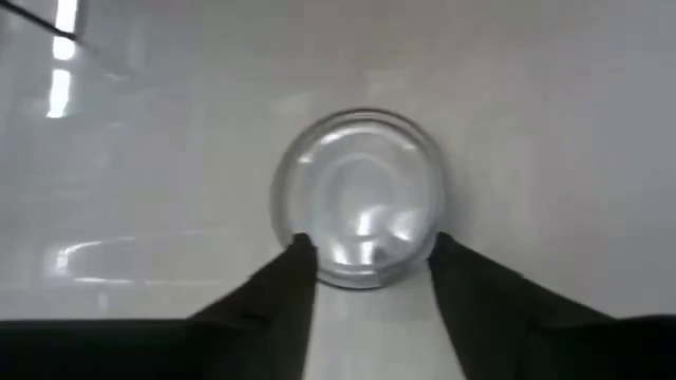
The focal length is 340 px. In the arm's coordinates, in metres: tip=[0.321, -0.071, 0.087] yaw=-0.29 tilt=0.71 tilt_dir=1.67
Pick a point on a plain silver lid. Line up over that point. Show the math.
Plain silver lid: at (360, 195)
Going straight down, the gripper lands at: (407, 270)
Error right in the picture ≈ -0.023 m
Error up in the picture ≈ 0.043 m
Picture right, in the arm's axes = (cos(yaw), sin(yaw)) = (cos(-0.29), sin(-0.29)) = (0.958, -0.286)
Picture up, in the arm's axes = (-sin(yaw), cos(yaw)) = (0.286, 0.958)
Move = error right × picture right + error up × picture up = -0.023 × (0.958, -0.286) + 0.043 × (0.286, 0.958) = (-0.010, 0.048) m
New position = tip + move = (0.321, -0.071) + (-0.010, 0.048) = (0.311, -0.023) m
Distance to move = √((-0.010)² + 0.048²) = 0.049 m
Lined up before the move (within 0.02 m)? 0.049 ≥ 0.02, so no
